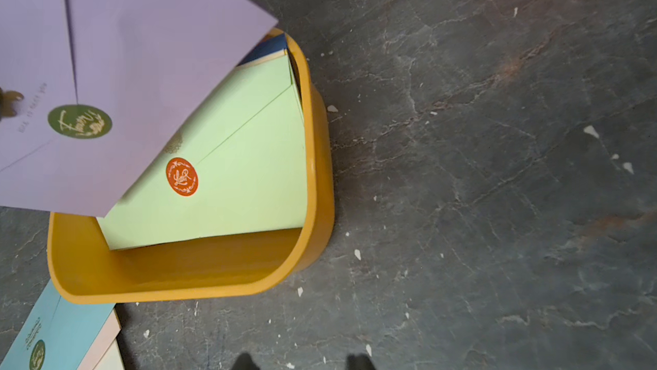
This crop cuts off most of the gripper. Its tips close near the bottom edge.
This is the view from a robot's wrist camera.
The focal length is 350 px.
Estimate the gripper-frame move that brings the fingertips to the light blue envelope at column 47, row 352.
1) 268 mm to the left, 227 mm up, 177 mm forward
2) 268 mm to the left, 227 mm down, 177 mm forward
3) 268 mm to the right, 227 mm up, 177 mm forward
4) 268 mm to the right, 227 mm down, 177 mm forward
2)
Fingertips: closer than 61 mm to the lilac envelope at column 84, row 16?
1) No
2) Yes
1)
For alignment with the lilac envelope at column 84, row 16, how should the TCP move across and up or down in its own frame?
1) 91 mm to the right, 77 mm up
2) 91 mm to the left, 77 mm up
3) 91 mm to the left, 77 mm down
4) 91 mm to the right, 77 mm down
2)
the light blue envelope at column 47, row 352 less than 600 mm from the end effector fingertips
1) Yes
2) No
1)
